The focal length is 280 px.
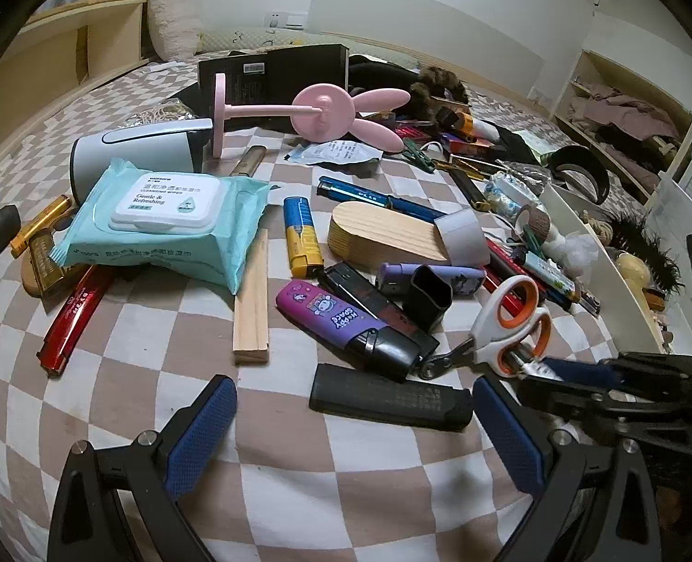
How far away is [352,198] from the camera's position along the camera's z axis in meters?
0.234

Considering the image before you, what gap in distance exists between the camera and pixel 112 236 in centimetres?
11.7

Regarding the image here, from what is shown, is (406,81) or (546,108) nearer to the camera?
(406,81)

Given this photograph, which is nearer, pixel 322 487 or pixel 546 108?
pixel 322 487

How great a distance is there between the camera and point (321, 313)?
14.5cm

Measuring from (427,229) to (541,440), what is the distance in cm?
16.4

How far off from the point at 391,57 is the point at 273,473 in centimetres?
125.9

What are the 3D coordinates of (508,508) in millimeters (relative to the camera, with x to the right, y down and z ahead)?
(83, 115, 92)

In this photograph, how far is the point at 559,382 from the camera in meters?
0.107

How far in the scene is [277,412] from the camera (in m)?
0.112

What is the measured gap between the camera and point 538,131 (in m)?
0.813

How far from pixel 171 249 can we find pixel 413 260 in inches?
5.77

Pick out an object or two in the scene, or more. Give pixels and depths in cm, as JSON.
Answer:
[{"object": "checkered cloth", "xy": [138, 345], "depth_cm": 11.6}, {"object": "black lighter", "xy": [392, 402], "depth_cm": 11.9}, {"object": "white container", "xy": [581, 238], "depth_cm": 21.0}]

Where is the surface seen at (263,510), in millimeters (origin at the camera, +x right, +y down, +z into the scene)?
(-33, 88, 80)

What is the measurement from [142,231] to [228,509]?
0.144 meters

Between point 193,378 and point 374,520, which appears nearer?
point 374,520

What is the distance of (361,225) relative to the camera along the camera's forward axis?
18.7cm

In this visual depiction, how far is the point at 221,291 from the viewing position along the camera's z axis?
0.503ft
